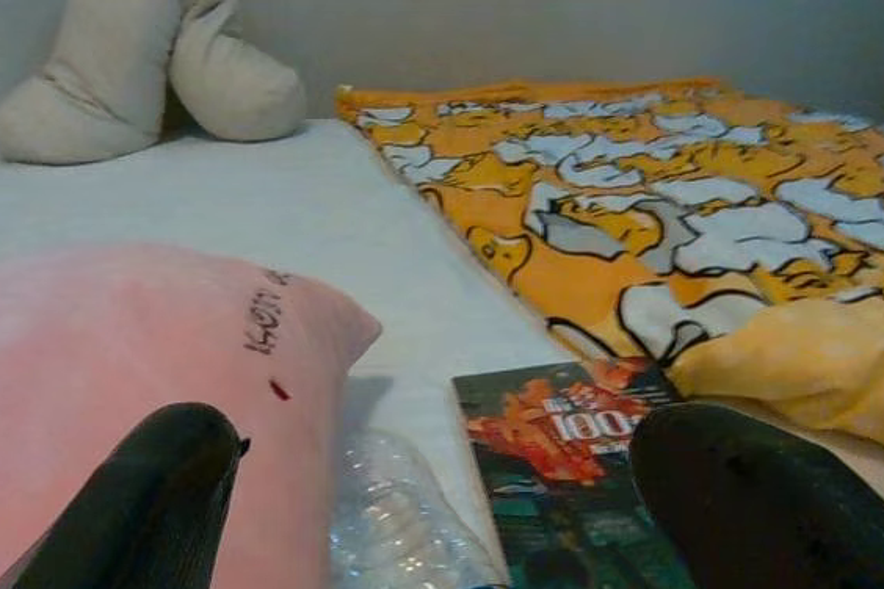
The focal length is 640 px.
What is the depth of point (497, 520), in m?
0.320
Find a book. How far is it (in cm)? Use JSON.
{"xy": [597, 572], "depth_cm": 29.1}
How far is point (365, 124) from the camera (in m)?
1.022
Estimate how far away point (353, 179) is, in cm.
83.3
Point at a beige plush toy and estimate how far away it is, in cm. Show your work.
Pixel: (91, 105)
Endpoints: (24, 82), (300, 82)
Apparent size = 300 - 24 = 276 px
Physical size ~ 40.5 cm
Distance from the camera = focal length * physical size / apparent size = 640 * 40.5 / 276 = 93.9 cm
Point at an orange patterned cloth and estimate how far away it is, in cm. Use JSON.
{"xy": [663, 218], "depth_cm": 63.9}
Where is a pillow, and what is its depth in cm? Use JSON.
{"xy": [28, 361], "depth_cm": 20.3}
